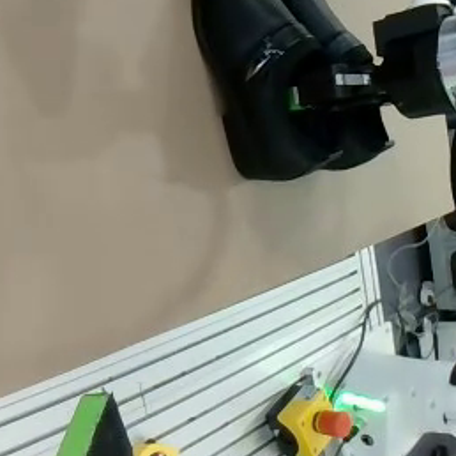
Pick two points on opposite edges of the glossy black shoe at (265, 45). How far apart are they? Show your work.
Physical size ≈ 10.1 cm
Edge pixels: (208, 63), (307, 33)
Size in the image = √((307 − 208)² + (63 − 33)²) = 103 px
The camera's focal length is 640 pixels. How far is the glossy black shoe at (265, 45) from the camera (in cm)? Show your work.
Distance = focal length × physical size / size in the image = 640 × 10.1 / 103 = 62.8 cm
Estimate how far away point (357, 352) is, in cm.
102.0
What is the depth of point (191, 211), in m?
0.595
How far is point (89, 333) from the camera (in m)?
0.496
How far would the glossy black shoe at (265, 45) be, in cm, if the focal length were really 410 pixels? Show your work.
Distance = focal length × physical size / size in the image = 410 × 10.1 / 103 = 40.2 cm
